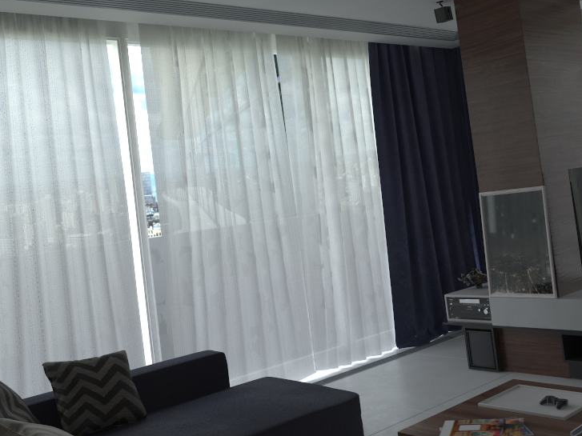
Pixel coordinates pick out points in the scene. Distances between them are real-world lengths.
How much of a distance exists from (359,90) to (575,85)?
177 cm

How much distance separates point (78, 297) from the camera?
433 cm

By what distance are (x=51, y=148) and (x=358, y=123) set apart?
2.52m

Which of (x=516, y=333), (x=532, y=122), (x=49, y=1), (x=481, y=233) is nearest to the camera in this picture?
(x=49, y=1)

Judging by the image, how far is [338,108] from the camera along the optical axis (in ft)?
18.6

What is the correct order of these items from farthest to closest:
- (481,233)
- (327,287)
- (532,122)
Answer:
(481,233), (327,287), (532,122)

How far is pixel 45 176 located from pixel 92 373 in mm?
1274

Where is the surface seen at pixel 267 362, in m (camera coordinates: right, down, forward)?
(-0.16, 1.00, 5.04)

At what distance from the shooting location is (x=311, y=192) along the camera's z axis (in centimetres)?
535

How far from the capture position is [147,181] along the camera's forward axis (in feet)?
15.7

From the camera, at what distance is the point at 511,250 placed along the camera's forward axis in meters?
4.57

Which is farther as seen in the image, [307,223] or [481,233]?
[481,233]

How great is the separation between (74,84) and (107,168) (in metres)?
0.55

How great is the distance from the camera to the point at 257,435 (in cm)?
322

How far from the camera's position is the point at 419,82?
6.18 m

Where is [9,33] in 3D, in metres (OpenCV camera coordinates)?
(-1.63, -1.08, 4.14)

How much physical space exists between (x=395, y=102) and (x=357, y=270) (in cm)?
152

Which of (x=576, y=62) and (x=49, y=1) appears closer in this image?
(x=49, y=1)

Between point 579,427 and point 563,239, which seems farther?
point 563,239

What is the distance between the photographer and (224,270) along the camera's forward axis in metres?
4.89

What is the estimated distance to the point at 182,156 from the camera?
4.64 meters

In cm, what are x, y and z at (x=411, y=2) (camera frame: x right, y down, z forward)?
(82, -147, 470)

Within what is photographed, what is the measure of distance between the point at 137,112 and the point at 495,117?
7.83 feet
